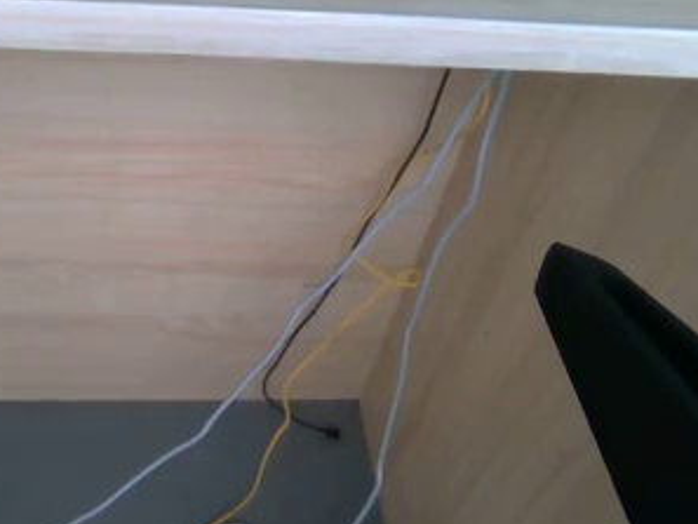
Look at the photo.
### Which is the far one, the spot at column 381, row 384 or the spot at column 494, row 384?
the spot at column 381, row 384

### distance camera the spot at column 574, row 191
79.3cm

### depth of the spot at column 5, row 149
86.4cm

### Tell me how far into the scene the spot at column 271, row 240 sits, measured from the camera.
104.7cm

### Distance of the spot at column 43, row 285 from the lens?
103.1cm

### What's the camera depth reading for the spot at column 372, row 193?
102.2cm

